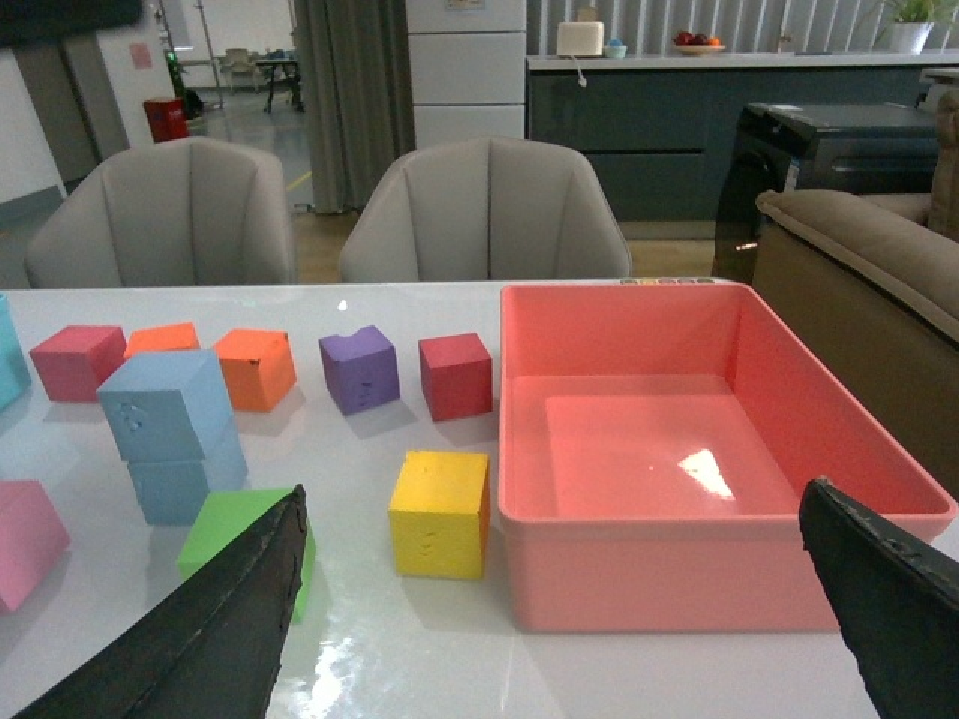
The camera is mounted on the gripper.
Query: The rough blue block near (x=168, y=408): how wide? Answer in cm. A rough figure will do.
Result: Probably around 9 cm.
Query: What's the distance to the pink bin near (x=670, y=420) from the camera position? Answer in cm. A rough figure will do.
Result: Estimated at 57 cm.
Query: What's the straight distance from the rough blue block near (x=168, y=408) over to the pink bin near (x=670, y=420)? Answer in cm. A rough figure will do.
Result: About 43 cm, straight-line.
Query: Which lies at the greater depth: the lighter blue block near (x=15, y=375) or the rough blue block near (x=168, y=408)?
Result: The lighter blue block is more distant.
